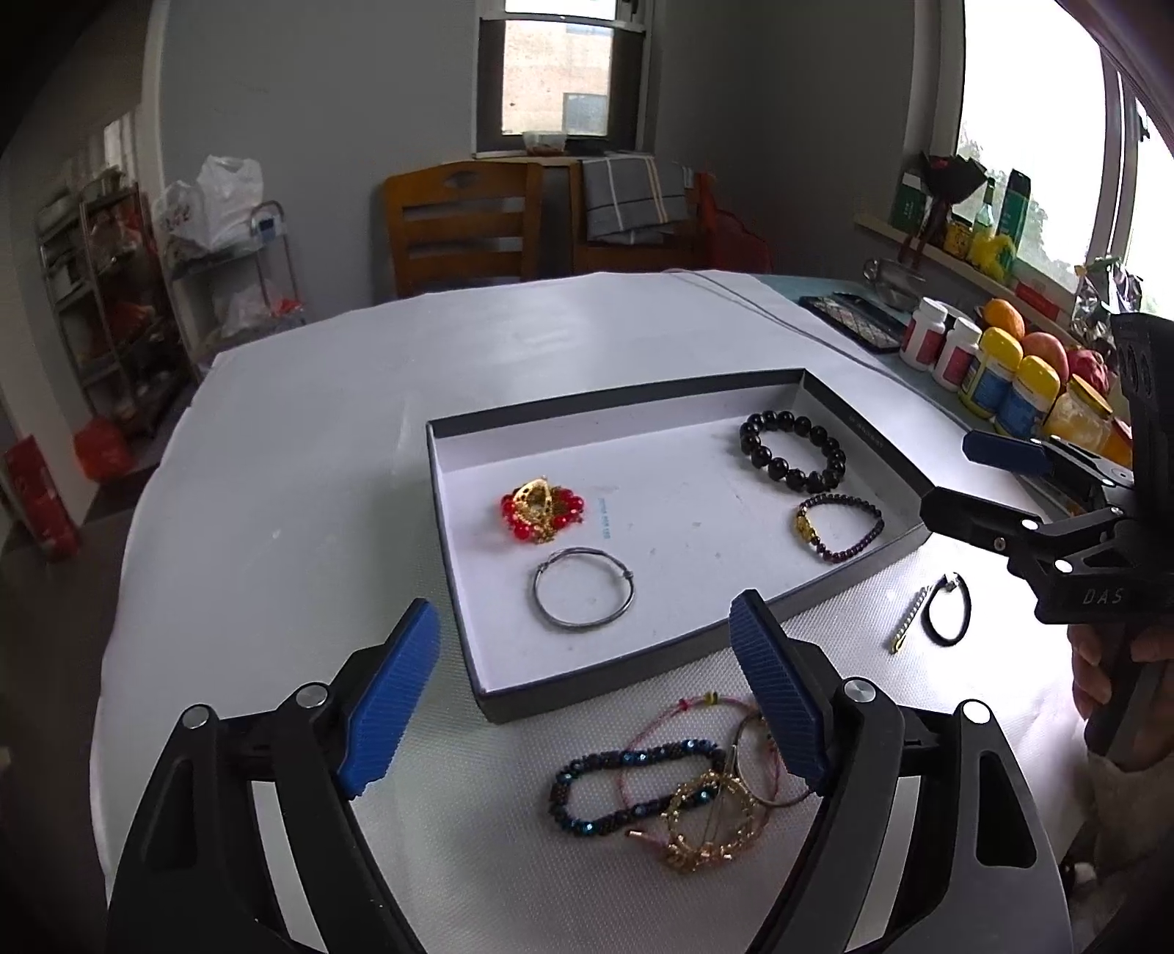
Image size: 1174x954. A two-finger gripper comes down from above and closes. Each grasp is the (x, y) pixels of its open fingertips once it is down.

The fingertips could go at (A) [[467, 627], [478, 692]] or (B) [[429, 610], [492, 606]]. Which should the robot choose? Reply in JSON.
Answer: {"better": "B", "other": "too_narrow"}

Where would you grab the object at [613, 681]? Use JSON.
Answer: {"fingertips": [[448, 685], [495, 633]]}

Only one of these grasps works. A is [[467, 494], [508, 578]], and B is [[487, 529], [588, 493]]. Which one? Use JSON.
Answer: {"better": "B", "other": "slips"}

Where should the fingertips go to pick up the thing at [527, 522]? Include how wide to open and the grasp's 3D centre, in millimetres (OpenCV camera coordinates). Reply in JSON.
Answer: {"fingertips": [[492, 537], [589, 497]], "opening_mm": 62, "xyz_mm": [-25, 18, 253]}

